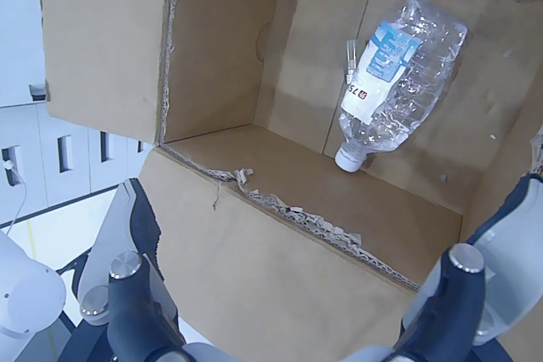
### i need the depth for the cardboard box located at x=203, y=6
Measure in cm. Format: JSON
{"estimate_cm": 29.8}

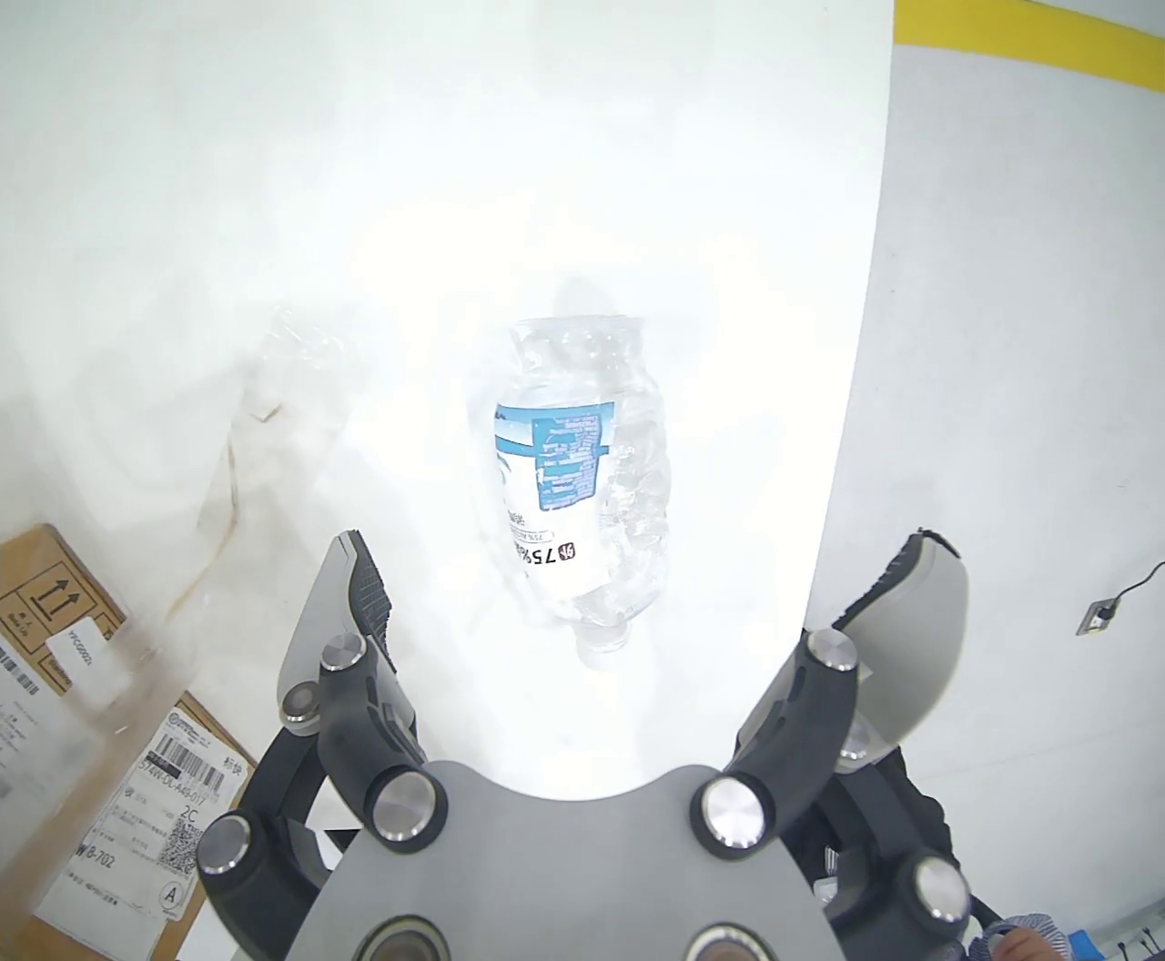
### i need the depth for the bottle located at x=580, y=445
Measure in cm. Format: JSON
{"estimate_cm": 17.5}

